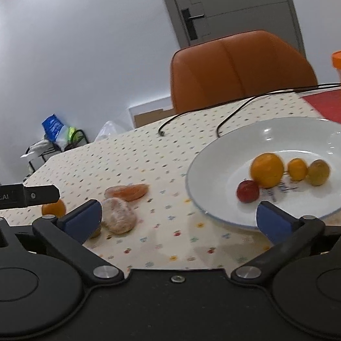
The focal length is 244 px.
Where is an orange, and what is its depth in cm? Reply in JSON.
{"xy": [267, 169], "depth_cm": 24.3}
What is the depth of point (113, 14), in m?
1.577
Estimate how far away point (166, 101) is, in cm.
180.0
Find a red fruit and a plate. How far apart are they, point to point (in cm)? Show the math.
Red fruit: pixel (247, 191), depth ~ 23.9 cm
Plate: pixel (236, 144), depth ~ 32.6 cm
Difference in the image plane ~ 4.9 cm
Depth difference = 32.6 - 23.9 = 8.7 cm
Distance = sqrt(difference in the image plane**2 + depth difference**2) = sqrt(4.9**2 + 8.7**2) = 10.0 cm
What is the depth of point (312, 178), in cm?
22.6
